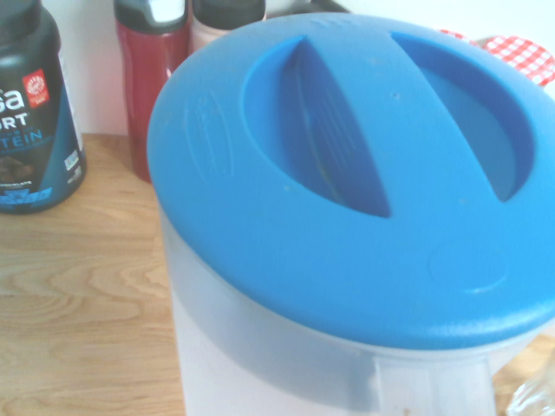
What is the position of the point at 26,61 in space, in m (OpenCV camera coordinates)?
(-0.222, -0.125, 0.468)

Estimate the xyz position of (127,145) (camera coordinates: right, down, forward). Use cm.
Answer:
(-19.5, -7.5, 68.2)

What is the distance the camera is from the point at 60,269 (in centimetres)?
54.6

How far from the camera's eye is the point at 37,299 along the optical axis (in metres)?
0.521

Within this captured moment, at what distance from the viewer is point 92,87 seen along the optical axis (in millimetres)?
636

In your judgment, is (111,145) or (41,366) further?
(111,145)

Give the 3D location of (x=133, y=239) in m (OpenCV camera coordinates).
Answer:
(-0.160, 0.040, 0.582)

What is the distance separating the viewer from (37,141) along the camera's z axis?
0.524 metres

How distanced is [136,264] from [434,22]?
425 millimetres

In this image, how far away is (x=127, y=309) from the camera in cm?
52.5

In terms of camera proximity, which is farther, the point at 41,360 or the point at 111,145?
the point at 111,145

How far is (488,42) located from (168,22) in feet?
1.170

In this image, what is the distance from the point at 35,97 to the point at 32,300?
0.643ft

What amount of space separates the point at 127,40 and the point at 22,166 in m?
0.166

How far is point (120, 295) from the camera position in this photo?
0.535 meters

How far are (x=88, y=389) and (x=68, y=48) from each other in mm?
367

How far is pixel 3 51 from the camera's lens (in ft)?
1.482

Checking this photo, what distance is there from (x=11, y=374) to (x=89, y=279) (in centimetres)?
11.3

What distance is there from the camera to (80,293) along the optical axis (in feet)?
1.743

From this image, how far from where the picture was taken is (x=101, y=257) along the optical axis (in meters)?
0.561
